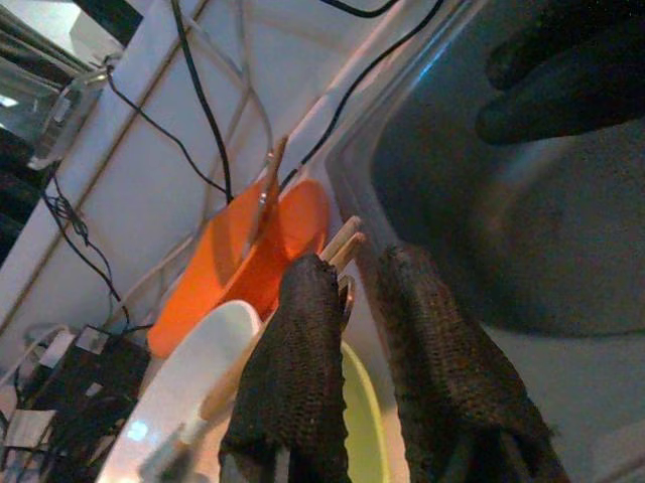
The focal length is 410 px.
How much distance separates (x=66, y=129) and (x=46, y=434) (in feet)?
1.249

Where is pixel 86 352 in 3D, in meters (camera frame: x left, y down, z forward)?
(0.324, 0.152, 0.548)

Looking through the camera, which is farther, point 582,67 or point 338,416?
point 582,67

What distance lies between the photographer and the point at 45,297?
586 mm

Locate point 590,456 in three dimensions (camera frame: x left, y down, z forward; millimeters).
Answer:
(-73, 59, 111)

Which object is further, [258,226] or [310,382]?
[258,226]

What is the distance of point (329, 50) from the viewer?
46.4cm

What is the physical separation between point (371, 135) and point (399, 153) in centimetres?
3.6

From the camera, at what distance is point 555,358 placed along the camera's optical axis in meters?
0.135

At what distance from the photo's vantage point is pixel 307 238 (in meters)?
0.361

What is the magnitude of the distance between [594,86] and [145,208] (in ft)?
1.688

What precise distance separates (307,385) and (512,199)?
41.6 cm

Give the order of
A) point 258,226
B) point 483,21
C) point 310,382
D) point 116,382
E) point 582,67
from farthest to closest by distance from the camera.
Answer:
point 116,382, point 483,21, point 258,226, point 582,67, point 310,382

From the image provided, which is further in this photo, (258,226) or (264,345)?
(258,226)

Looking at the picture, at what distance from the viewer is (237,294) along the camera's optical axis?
1.008ft

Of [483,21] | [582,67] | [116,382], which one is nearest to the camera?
[582,67]

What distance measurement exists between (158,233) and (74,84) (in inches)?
8.07

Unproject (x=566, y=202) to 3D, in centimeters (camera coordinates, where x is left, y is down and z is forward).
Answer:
(-22.9, -3.6, 38.3)

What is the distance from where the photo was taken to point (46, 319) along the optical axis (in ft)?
1.983

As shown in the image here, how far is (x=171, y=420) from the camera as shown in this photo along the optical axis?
245 millimetres

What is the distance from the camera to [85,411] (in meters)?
0.528

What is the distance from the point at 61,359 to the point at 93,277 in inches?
4.50

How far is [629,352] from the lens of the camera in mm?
119
